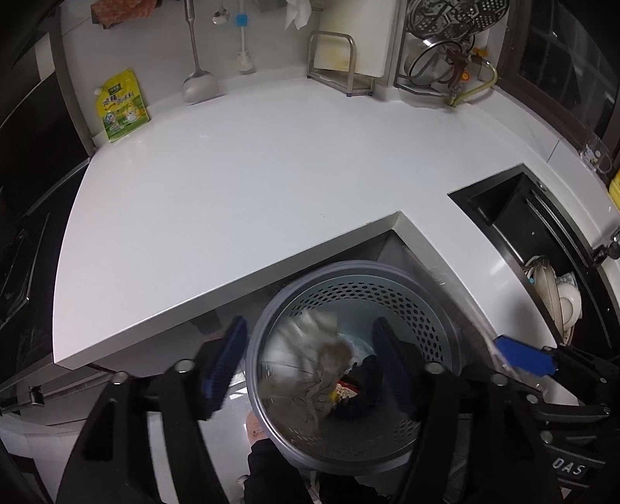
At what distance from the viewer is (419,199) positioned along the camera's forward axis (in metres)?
0.282

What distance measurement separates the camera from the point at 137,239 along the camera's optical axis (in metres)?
0.236

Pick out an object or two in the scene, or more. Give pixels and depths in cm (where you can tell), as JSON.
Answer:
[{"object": "crumpled grey-white paper", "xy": [310, 360]}, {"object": "red wrapper", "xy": [344, 392], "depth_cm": 37.8}, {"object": "white L-shaped counter", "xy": [232, 186], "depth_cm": 28.3}, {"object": "hanging ladle", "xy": [199, 85], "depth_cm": 41.9}, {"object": "board rack", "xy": [341, 65], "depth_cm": 44.5}, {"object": "black sink", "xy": [515, 216]}]

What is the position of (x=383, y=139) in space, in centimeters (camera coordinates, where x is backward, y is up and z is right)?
(-36.4, 20.9, 12.7)

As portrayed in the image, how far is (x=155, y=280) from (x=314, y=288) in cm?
19.5

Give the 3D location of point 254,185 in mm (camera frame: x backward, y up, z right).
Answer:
(-283, 93, -70)

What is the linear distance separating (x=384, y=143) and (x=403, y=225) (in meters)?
0.176

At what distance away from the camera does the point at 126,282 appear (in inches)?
8.07

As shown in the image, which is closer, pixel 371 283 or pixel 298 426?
pixel 298 426

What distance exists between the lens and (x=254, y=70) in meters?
0.505

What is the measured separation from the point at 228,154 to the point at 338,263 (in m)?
0.233

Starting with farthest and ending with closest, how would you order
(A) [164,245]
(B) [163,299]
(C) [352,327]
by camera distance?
(C) [352,327] → (A) [164,245] → (B) [163,299]

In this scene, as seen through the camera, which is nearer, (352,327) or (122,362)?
(122,362)

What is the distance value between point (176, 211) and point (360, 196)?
229 millimetres

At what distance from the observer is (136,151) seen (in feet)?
1.165

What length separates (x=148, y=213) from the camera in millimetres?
259

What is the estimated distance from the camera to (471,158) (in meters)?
0.367

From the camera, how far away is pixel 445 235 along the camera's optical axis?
0.252m
